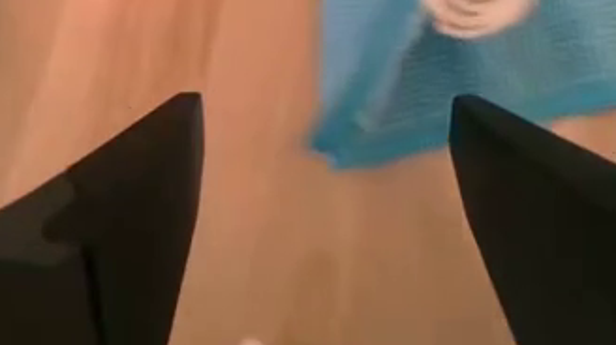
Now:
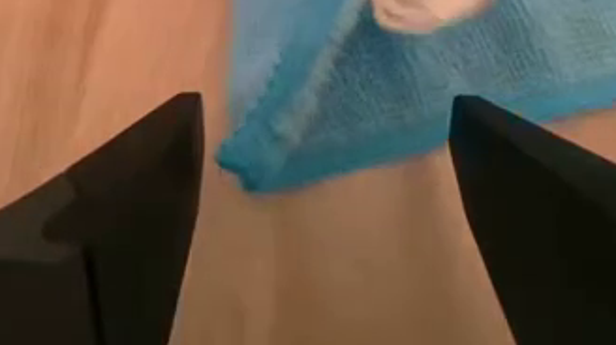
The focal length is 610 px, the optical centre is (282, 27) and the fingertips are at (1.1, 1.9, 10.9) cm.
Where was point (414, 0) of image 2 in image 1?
[471, 10]
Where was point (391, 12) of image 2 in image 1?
[451, 21]
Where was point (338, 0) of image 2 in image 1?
[410, 13]
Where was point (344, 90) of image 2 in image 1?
[415, 86]
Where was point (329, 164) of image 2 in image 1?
[404, 146]
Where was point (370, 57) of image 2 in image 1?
[438, 57]
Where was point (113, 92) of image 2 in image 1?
[228, 93]
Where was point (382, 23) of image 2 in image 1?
[443, 31]
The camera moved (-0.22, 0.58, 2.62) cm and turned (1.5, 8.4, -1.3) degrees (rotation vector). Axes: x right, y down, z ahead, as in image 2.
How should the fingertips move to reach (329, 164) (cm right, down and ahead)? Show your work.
Match in image 1: (404, 146)
Lens distortion: small
Without the rotation = (404, 146) rotated by (-1.5, -8.4, 1.3) degrees = (311, 162)
Shift in x = 311 − 329 = -18 px
Pixels from centre = 311 − 282 = 29 px
Depth = (focal length × move right − pixels from centre × move ahead) / shift = (610 × (-0.22) − 29 × 2.62) / (-18) = (-134.2 − 75.98) / (-18) = -210.18 / (-18) = 11.7 cm
Right of the camera = (x − centre x) × depth / focal length = (329 − 282) × 11.7 / 610 = 0.9 cm
Down from the camera = (y − centre y) × depth / focal length = (164 − 27) × 11.7 / 610 = 2.6 cm
From the fingertips = (right, down, depth) − fingertips = (0.9, 2.6, 11.7) − (1.1, 1.9, 10.9) = (-0.2, 0.7, 0.8) cm
Between the fingers? yes
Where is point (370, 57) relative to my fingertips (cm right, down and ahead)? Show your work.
Match in image 1: (438, 57)
Lens distortion: small
Without the rotation = (438, 57) rotated by (-1.5, -8.4, 1.3) degrees = (345, 75)
Shift in x = 345 − 370 = -25 px
Pixels from centre = 345 − 282 = 63 px
Depth = (focal length × move right − pixels from centre × move ahead) / shift = (610 × (-0.22) − 63 × 2.62) / (-25) = (-134.2 − 165.06) / (-25) = -299.26 / (-25) = 12.0 cm
Right of the camera = (x − centre x) × depth / focal length = (370 − 282) × 12.0 / 610 = 1.7 cm
Down from the camera = (y − centre y) × depth / focal length = (57 − 27) × 12.0 / 610 = 0.6 cm
From the fingertips = (right, down, depth) − fingertips = (1.7, 0.6, 12.0) − (1.1, 1.9, 10.9) = (0.6, -1.3, 1.1) cm
Between the fingers? maybe
